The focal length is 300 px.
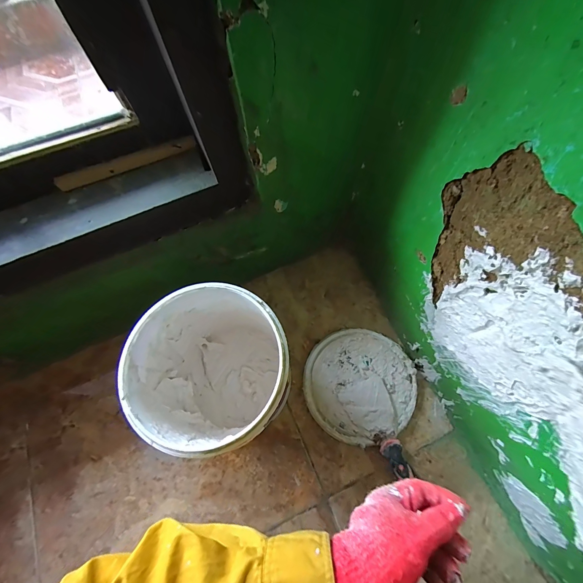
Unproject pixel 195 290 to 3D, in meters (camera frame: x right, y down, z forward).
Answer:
(-0.118, -0.001, 0.366)

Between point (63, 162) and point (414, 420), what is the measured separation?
0.590m

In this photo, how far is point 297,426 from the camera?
475 mm

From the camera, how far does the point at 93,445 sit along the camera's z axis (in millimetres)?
478

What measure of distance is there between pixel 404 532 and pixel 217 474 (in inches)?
11.68

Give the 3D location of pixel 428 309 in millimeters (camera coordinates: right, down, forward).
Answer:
(193, 25, 421)

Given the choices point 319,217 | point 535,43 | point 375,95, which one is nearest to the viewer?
point 535,43

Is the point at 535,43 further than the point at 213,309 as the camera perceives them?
No

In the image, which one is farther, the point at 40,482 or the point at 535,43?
the point at 40,482

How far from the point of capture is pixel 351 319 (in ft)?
1.746

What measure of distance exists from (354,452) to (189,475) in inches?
10.02

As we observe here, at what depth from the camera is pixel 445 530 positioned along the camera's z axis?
0.253 m

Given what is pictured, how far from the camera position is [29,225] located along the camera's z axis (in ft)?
1.162

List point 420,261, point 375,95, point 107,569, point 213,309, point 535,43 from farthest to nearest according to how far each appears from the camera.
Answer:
point 213,309 → point 420,261 → point 375,95 → point 107,569 → point 535,43

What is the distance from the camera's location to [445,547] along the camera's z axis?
26.5 cm

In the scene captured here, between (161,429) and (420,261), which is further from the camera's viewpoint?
(420,261)

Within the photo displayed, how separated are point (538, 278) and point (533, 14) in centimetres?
18.4

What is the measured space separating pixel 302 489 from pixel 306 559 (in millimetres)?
213

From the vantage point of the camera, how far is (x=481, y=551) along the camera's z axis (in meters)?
0.404

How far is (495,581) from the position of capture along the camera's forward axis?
394 millimetres

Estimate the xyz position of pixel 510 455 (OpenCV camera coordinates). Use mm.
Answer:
(277, 207, 378)

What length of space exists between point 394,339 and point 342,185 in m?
0.272

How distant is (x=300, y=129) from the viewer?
1.047ft
